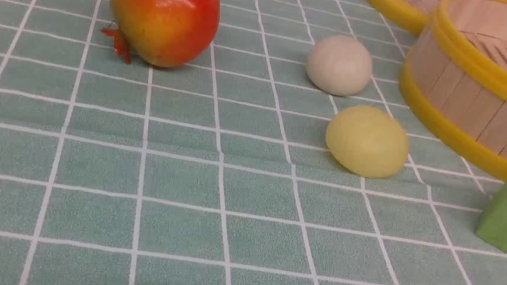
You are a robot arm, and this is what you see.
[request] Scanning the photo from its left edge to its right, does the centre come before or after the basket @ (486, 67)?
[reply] before
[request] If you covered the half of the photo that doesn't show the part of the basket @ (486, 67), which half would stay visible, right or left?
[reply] right
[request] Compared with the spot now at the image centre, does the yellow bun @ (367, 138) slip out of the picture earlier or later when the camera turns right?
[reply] later
